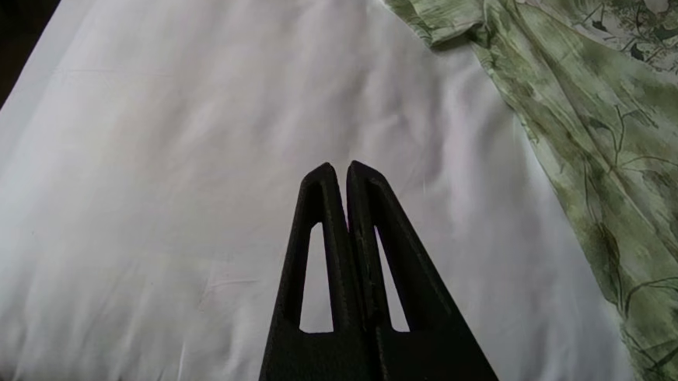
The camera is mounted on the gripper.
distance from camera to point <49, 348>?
about 9.8 inches

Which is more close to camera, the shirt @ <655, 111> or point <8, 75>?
the shirt @ <655, 111>

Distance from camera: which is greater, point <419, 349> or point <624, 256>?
point <624, 256>

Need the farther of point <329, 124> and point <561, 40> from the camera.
point <561, 40>

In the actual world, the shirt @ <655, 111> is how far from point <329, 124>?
about 10.0 inches

